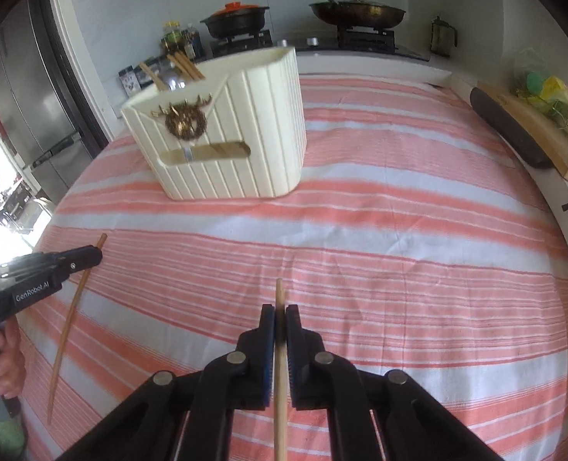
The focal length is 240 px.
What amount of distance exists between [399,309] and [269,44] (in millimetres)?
907

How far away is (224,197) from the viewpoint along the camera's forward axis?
0.776ft

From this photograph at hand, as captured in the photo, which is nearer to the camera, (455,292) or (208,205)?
(455,292)

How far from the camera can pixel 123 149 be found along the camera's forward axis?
0.398 meters

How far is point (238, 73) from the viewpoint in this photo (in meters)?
0.136

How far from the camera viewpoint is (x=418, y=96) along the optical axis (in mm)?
378

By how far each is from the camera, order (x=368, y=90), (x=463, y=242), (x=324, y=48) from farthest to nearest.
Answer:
(x=324, y=48)
(x=368, y=90)
(x=463, y=242)

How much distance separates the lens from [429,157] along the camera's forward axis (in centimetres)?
24.1

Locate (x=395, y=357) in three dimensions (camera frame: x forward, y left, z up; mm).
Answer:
(126, -74, -81)

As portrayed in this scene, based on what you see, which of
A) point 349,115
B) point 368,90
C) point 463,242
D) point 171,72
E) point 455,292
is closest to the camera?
point 455,292

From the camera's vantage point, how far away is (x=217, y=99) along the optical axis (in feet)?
0.499

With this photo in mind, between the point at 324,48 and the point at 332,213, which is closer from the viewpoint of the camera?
the point at 332,213

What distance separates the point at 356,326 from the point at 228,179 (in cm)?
16.7

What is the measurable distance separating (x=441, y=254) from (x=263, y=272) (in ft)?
0.488

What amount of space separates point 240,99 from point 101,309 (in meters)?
0.230

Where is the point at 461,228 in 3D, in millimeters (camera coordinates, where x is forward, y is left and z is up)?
(177, -166, 5)

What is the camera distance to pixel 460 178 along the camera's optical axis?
216mm

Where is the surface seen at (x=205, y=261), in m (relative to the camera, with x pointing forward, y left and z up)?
(0.193, 0.067, -0.026)

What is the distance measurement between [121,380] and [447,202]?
341 mm

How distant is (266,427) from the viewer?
0.357ft

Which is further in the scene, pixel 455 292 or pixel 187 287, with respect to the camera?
pixel 187 287

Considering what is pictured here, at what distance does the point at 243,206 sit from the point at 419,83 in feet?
1.802

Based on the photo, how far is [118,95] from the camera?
598 millimetres
